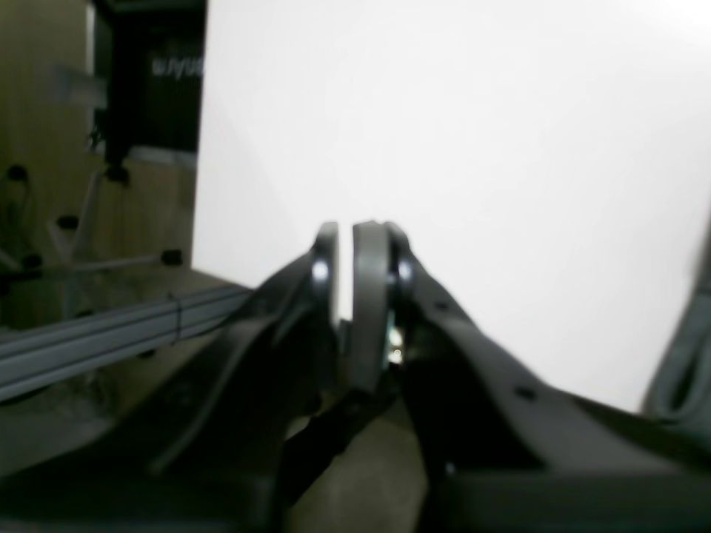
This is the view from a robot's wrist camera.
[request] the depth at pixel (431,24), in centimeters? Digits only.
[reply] 17.0
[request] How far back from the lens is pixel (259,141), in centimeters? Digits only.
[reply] 22.5
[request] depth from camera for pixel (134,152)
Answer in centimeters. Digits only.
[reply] 106.0
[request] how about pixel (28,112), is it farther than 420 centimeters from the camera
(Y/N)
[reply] N
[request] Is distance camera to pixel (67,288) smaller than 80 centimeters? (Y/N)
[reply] N
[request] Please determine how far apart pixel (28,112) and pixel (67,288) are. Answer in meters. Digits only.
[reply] 0.957
